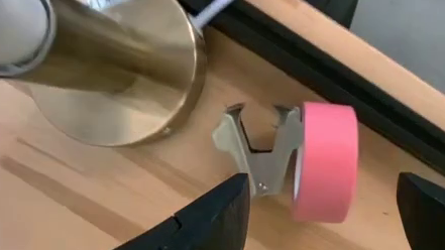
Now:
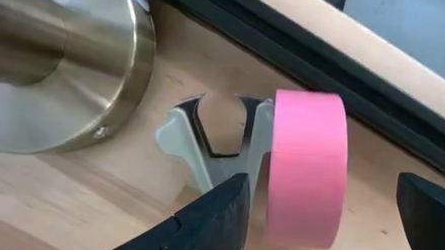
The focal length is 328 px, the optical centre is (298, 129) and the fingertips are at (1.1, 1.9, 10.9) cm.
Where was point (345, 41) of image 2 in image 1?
[359, 61]
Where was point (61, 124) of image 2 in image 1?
[137, 125]
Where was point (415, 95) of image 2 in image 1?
[413, 106]
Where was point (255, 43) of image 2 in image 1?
[285, 62]
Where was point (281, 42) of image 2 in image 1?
[306, 63]
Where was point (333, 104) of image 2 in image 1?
[348, 114]
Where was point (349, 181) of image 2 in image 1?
[359, 174]
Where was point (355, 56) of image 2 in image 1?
[366, 74]
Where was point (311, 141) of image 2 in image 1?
[333, 143]
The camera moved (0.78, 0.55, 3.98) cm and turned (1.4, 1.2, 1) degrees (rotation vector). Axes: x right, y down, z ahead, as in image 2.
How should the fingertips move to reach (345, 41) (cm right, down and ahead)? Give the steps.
Match in image 1: (359, 61)
Lens distortion: small
Corrected for the turn = (359, 61) rotated by (-1.4, -1.2, -1) degrees = (351, 69)
Parallax in y = 69 - 41 = 28 px
Pixels from centre = 69 - 129 = -60 px
Depth = (focal length * move down - pixels from centre * move ahead) / parallax = (328 * 0.55 - (-60) * 3.98) / 28 = (180.4 - (-238.8)) / 28 = 419.2 / 28 = 15.0 cm
Right of the camera = (x - centre x) * depth / focal length = (345 - 298) * 15.0 / 328 = 2.1 cm
Down from the camera = (y - centre y) * depth / focal length = (41 - 129) * 15.0 / 328 = -4.0 cm
From the fingertips = (right, down, depth) - fingertips = (2.1, -4.0, 15.0) - (1.1, 1.9, 10.9) = (1.0, -5.9, 4.1) cm
Between the fingers? no
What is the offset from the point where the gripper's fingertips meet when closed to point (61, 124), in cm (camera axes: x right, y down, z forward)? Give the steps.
Match in image 1: (137, 125)
Lens distortion: small
Corrected for the turn = (137, 125) rotated by (-1.4, -1.2, -1) degrees = (128, 136)
Parallax in x = 128 - 61 = 67 px
Pixels from centre = 128 - 298 = -170 px
Depth = (focal length * move right - pixels from centre * move ahead) / parallax = (328 * 0.78 - (-170) * 3.98) / 67 = (255.84 - (-676.6)) / 67 = 932.44 / 67 = 13.9 cm
Right of the camera ≈ -10.2 cm
Down from the camera ≈ -0.2 cm
From the fingertips = (right, down, depth) - fingertips = (-10.2, -0.2, 13.9) - (1.1, 1.9, 10.9) = (-11.3, -2.1, 3.0) cm
Between the fingers? no
